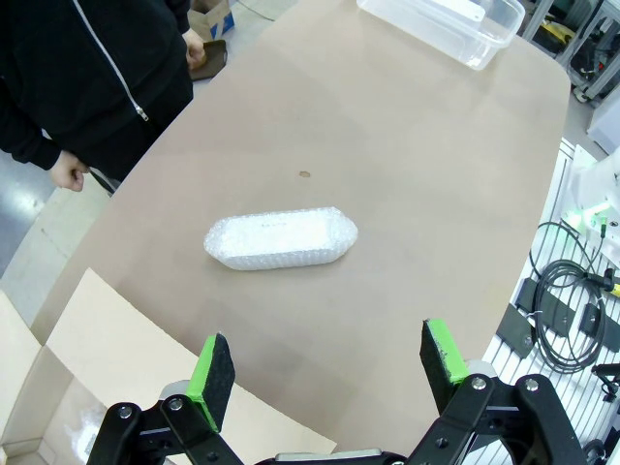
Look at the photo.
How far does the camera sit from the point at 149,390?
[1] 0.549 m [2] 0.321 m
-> [2]
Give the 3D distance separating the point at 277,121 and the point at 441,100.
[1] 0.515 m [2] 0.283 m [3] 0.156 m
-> [2]
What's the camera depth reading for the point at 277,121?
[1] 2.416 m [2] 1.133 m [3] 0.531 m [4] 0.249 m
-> [3]
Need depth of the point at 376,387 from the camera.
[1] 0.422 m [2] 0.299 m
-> [1]
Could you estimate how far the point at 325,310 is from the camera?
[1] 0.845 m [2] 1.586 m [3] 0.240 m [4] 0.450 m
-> [4]
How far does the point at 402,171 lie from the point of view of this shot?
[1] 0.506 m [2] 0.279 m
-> [1]
